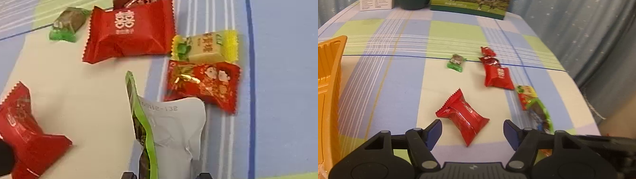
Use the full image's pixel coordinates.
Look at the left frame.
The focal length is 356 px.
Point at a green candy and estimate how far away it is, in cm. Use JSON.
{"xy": [68, 21], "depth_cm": 30.7}
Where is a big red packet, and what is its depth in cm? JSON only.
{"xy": [129, 33], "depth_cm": 25.1}
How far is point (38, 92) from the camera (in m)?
0.28
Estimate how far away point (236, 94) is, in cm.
21.0
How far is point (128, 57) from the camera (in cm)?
26.7
